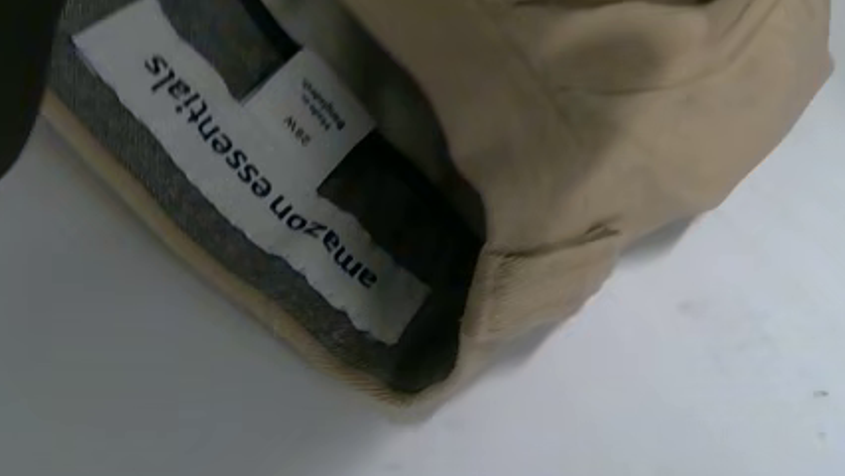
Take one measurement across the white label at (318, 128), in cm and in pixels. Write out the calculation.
True span ~ 2.3 cm
Endpoints: (272, 76), (344, 157)
Span in the image = sqrt((344 - 272)**2 + (157 - 76)**2) = 108 px
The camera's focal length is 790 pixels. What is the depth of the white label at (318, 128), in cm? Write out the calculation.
Depth = focal length * true span / span in the image = 790 * 2.3 / 108 = 16.8 cm
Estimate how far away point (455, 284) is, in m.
0.159
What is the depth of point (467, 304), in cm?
15.4
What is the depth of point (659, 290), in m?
0.193
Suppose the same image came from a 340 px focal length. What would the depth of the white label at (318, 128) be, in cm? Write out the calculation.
Depth = focal length * true span / span in the image = 340 * 2.3 / 108 = 7.2 cm
